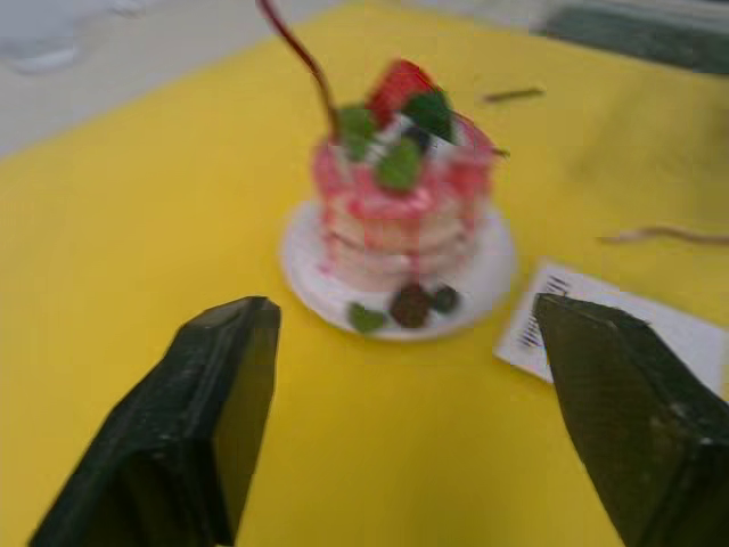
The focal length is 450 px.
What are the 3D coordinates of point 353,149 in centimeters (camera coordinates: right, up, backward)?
(-0.6, 5.6, -20.2)

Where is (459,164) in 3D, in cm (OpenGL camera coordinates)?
(4.0, 4.6, -19.0)

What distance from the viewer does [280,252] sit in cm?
25.5

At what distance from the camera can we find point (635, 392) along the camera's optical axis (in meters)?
0.065

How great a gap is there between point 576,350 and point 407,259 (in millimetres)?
132

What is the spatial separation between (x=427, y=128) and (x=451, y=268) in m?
0.066

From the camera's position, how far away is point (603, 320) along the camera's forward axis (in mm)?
78

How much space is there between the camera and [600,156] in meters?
0.324

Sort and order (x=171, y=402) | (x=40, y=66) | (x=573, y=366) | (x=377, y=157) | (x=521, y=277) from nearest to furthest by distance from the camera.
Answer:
(x=171, y=402), (x=573, y=366), (x=377, y=157), (x=521, y=277), (x=40, y=66)

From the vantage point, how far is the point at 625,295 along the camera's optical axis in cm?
22.1

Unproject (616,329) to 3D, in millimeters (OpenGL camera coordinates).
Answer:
(42, -9, -74)

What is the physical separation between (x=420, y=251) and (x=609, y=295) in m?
0.099

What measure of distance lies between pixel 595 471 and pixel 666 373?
2.3 cm

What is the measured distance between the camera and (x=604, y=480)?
0.073 meters

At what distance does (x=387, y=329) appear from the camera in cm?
21.5

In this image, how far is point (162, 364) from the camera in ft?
0.220

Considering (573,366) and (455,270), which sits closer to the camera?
(573,366)

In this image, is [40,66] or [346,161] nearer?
[346,161]

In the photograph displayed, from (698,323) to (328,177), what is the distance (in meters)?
0.188

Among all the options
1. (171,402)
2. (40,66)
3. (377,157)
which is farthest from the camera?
(40,66)

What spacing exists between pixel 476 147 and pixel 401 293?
0.075m

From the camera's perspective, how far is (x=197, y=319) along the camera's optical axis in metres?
0.080

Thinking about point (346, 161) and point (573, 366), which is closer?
point (573, 366)
